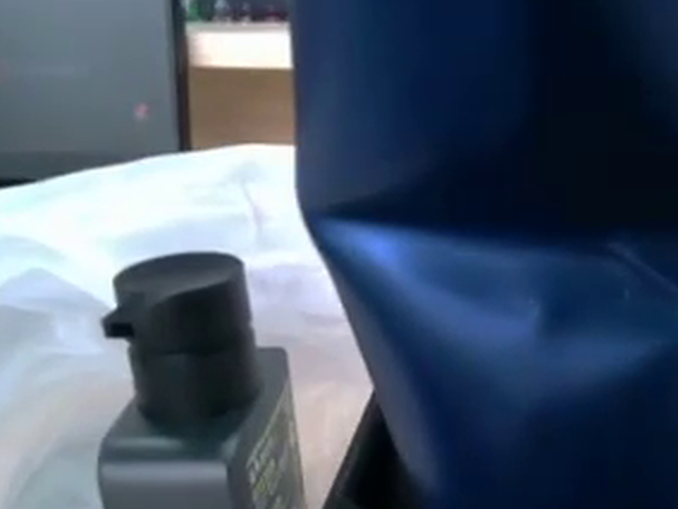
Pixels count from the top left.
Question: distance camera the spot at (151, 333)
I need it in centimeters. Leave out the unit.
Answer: 19.3

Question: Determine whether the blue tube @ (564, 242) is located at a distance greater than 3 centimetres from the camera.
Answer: yes

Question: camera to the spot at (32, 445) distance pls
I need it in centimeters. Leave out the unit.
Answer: 27.6

